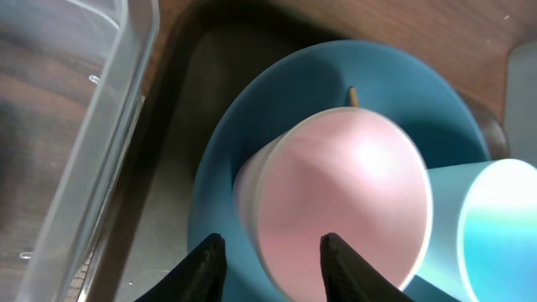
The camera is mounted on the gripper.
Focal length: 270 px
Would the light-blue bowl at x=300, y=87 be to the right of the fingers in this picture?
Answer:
yes
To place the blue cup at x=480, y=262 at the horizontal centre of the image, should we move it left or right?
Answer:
left
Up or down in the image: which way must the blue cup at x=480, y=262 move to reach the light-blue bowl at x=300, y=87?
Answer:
up
